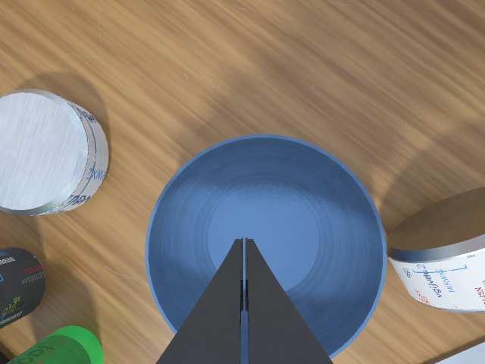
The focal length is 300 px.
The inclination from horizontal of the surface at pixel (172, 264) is 66°.
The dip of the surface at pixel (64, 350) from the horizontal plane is 90°.
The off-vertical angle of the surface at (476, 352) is 90°.
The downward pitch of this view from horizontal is 86°.
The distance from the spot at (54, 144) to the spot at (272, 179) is 145 mm.
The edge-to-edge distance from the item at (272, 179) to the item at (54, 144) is 61 mm.
